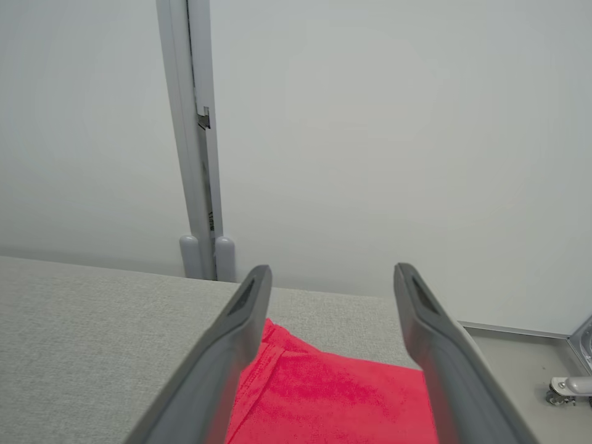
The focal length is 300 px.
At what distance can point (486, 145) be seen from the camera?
513mm

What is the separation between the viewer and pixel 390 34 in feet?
1.444

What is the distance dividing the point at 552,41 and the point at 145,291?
2.172ft

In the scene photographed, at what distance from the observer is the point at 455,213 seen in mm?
587

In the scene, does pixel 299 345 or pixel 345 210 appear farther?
pixel 345 210

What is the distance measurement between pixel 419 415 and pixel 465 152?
1.486ft

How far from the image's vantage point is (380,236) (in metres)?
0.630

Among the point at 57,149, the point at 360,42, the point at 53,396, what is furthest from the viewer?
the point at 57,149

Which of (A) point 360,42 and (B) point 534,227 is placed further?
(B) point 534,227

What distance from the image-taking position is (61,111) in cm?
52.0

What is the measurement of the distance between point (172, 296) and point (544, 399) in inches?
30.48

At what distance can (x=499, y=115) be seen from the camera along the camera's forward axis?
0.485 m

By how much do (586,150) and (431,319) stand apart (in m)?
0.670

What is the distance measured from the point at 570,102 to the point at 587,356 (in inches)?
25.06

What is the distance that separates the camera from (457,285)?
693mm

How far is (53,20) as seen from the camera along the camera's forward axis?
454 millimetres

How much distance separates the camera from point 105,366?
0.916 ft

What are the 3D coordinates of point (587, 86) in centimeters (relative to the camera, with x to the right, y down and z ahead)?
(47.0, -22.2, 44.8)

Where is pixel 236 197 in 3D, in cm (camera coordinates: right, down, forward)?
(-11.2, -4.6, 59.9)

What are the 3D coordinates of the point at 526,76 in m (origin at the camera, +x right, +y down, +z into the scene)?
(0.359, -0.230, 0.451)

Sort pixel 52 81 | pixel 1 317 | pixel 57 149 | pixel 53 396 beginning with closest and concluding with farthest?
pixel 53 396 → pixel 1 317 → pixel 52 81 → pixel 57 149

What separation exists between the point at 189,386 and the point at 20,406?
29.0 centimetres
